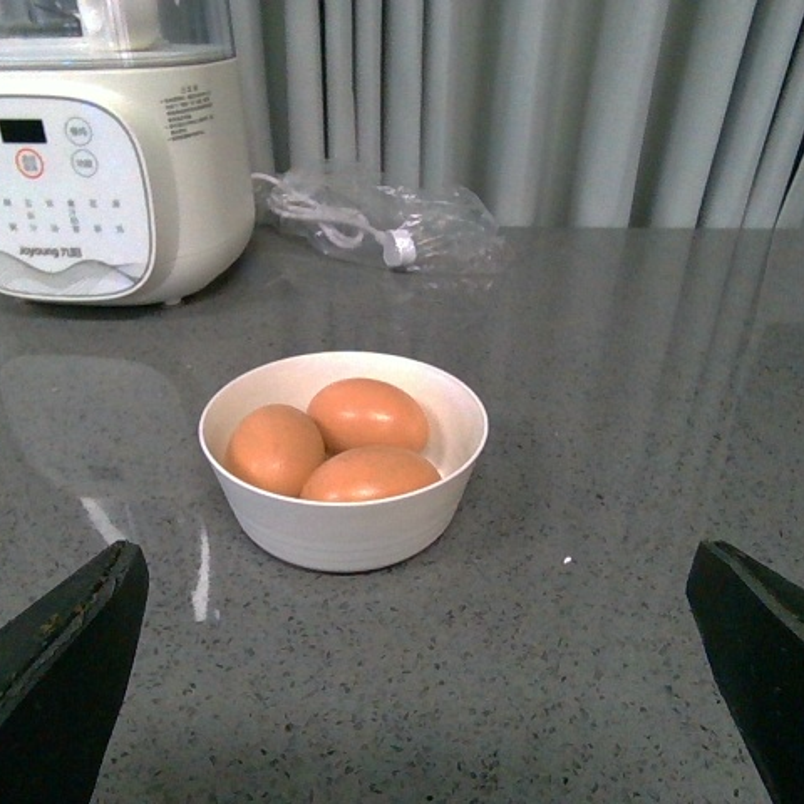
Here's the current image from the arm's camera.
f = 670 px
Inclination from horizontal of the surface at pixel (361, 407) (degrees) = 26
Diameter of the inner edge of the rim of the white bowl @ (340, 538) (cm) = 11.2
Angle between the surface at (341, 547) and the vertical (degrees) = 15
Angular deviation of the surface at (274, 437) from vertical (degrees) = 80
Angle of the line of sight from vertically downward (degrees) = 60
